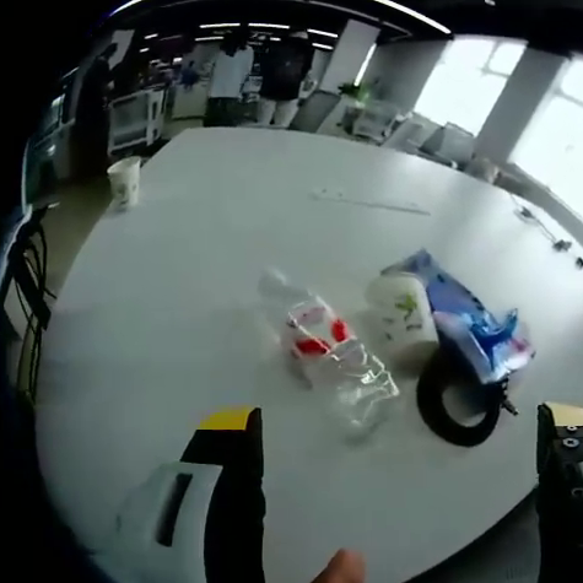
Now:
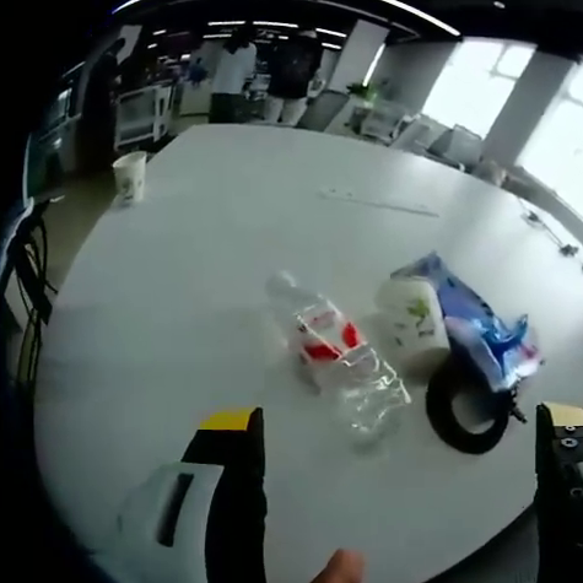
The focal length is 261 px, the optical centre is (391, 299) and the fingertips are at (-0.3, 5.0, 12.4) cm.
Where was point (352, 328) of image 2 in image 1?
[341, 323]
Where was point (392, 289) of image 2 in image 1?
[380, 285]
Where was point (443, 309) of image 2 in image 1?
[432, 304]
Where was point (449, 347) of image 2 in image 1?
[438, 341]
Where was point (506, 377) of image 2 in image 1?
[495, 369]
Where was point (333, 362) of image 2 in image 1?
[322, 356]
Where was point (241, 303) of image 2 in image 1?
[234, 303]
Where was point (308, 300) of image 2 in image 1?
[298, 297]
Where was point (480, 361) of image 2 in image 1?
[468, 353]
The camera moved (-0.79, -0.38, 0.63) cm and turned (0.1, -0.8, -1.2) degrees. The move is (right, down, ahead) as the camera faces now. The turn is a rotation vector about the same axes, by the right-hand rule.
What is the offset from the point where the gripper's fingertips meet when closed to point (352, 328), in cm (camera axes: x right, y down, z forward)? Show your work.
Match in image 1: (341, 323)
Lens distortion: small
Without the rotation = (341, 323) rotated by (-0.1, 0.8, 1.2) degrees = (344, 322)
Disparity in x = 344 − 352 = -8 px, too small to triangulate
Depth ≈ 21.6 cm
Right of the camera = (x − centre x) × depth / focal length = (352 − 391) × 21.6 / 261 = -3.2 cm
Down from the camera = (y − centre y) × depth / focal length = (328 − 299) × 21.6 / 261 = 2.4 cm
Offset = (right, down, depth) − fingertips = (-3.2, 2.4, 21.6) − (-0.3, 5.0, 12.4) = (-2.9, -2.6, 9.2) cm
If I closed now, would that point be between the fingertips? no
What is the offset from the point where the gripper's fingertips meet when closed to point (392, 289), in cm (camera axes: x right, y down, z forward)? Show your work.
Match in image 1: (380, 285)
Lens distortion: small
Without the rotation = (380, 285) rotated by (-0.1, 0.8, 1.2) degrees = (384, 285)
Disparity in x = 384 − 392 = -8 px, too small to triangulate
Depth ≈ 27.2 cm
Right of the camera = (x − centre x) × depth / focal length = (392 − 391) × 27.2 / 261 = 0.1 cm
Down from the camera = (y − centre y) × depth / focal length = (289 − 299) × 27.2 / 261 = -1.0 cm
Offset = (right, down, depth) − fingertips = (0.1, -1.0, 27.2) − (-0.3, 5.0, 12.4) = (0.4, -6.0, 14.8) cm
If I closed now, would that point be between the fingertips? no
